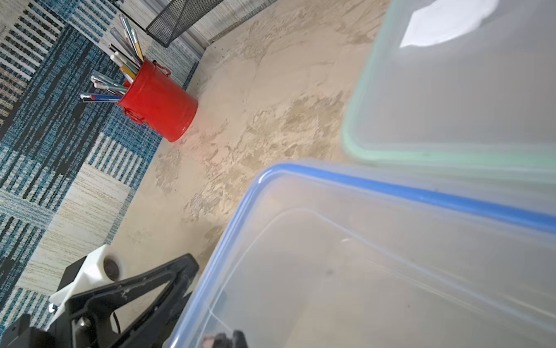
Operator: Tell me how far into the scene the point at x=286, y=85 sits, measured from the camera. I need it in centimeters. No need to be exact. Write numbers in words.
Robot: Thirty-eight centimetres
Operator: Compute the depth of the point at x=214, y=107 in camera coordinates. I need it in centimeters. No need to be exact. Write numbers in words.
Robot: Forty-nine centimetres
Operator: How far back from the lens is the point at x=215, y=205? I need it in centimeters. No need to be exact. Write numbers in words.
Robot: Thirty-four centimetres
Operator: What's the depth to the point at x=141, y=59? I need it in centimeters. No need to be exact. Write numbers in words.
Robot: Forty-six centimetres
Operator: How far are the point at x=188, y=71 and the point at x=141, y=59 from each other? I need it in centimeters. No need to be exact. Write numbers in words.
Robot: Twenty-three centimetres
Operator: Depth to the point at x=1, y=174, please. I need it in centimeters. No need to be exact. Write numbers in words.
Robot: Forty-four centimetres
